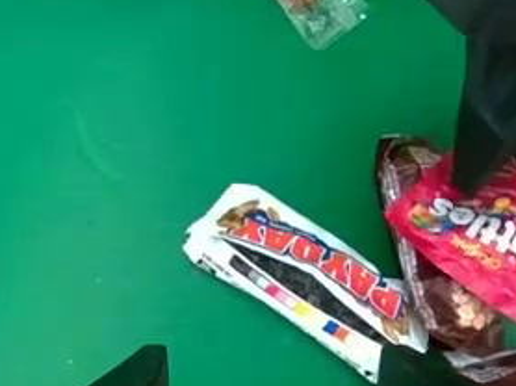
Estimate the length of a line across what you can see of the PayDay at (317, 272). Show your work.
Real span ≈ 3.7 cm
Edges: (287, 318), (340, 240)
Apparent span = √((340 - 287)² + (318 - 240)²) = 94 px
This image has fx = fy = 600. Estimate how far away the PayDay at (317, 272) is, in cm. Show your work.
Distance from the camera = focal length × real span / apparent span = 600 × 3.7 / 94 = 23.6 cm
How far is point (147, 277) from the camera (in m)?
0.245
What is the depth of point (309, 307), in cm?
22.7
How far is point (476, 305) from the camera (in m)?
0.229
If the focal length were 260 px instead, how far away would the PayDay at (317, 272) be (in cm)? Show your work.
Distance from the camera = focal length × real span / apparent span = 260 × 3.7 / 94 = 10.2 cm
